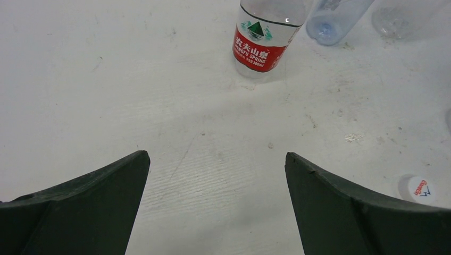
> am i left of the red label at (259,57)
yes
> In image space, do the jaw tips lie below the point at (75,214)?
no
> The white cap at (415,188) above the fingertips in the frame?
no
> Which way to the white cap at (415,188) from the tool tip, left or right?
right
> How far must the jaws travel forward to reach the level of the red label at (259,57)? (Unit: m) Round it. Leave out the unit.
0.13
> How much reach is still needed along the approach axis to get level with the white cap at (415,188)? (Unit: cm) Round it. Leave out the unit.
3
